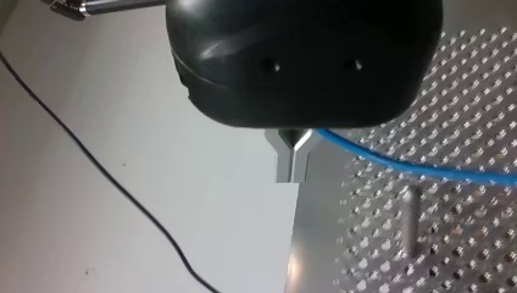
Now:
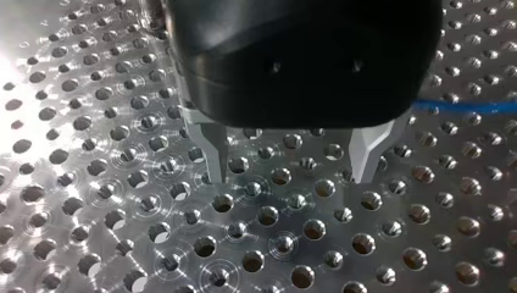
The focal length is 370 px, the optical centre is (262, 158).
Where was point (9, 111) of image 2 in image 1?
out of view
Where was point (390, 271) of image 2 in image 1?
out of view
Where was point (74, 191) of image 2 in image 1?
out of view
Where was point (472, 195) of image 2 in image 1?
out of view
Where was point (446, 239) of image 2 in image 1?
out of view
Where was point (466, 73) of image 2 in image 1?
out of view
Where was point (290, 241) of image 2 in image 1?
out of view
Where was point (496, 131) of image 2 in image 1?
out of view
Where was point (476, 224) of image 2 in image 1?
out of view
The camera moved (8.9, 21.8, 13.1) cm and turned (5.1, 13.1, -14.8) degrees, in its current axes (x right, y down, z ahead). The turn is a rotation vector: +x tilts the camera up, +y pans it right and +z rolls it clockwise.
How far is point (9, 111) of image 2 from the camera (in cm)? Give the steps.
Same point in image 1: out of view, so can't triangulate
Depth by eye ~ 18.7 cm
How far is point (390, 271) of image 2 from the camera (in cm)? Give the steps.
Same point in image 1: out of view, so can't triangulate
Depth by eye ~ 14.5 cm
